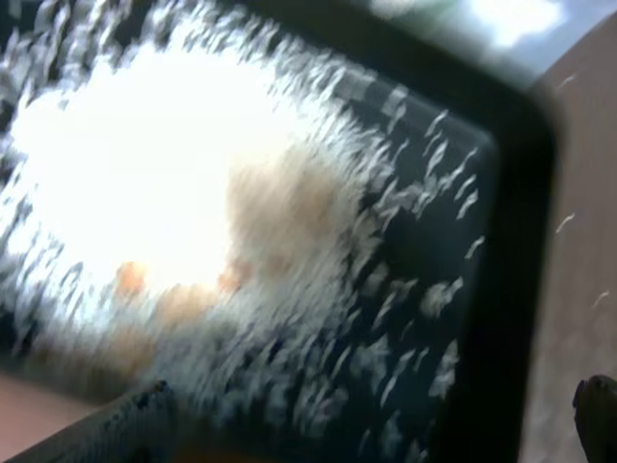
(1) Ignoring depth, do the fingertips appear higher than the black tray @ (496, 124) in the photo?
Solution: no
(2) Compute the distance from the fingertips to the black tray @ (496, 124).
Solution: 7.0 inches
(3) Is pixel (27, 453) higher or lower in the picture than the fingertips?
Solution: lower
